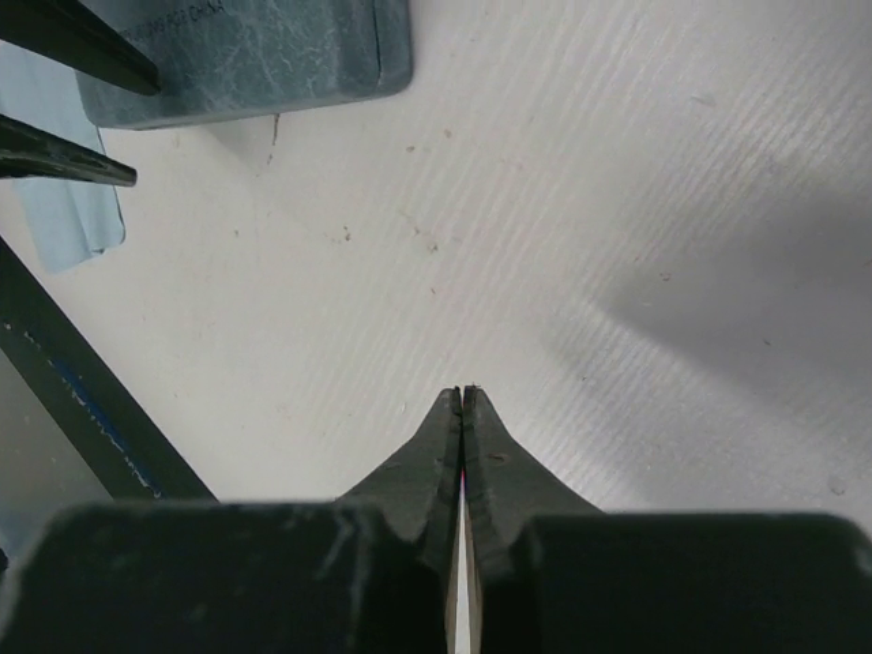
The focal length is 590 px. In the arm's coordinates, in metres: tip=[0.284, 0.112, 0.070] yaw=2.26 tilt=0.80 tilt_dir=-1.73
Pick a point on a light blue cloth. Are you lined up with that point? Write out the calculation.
Light blue cloth: pixel (27, 82)
Going straight down, the gripper lands at: (547, 335)
Gap right in the image ≈ -0.342 m
Gap up in the image ≈ 0.091 m
Image right, in the arm's axes = (cos(yaw), sin(yaw)) = (cos(2.26), sin(2.26)) = (-0.636, 0.772)
Image up, in the arm's axes = (-sin(yaw), cos(yaw)) = (-0.772, -0.636)
Move = gap right · image right + gap up · image up = -0.342 · (-0.636, 0.772) + 0.091 · (-0.772, -0.636) = (0.147, -0.322) m
New position = tip + move = (0.284, 0.112) + (0.147, -0.322) = (0.431, -0.210) m
Distance to move = √(0.147² + (-0.322)²) = 0.354 m
Lined up (within 0.02 m)? 0.354 ≥ 0.02, so no
